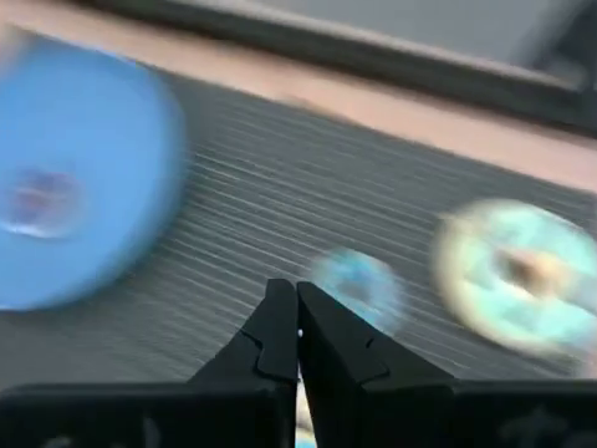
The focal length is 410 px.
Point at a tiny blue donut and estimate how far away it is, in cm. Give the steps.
Position in the image: (355, 283)
Opposite edges: (323, 255), (401, 310)
Apparent size = √((401 - 323)² + (310 - 255)²) = 95 px
True size ≈ 5.7 cm
Distance = focal length × true size / apparent size = 410 × 5.7 / 95 = 24.6 cm
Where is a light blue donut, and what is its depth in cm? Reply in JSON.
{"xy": [522, 276], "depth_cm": 22.9}
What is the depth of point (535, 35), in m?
0.289
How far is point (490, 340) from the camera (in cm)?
23.6
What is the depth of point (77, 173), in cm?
29.7
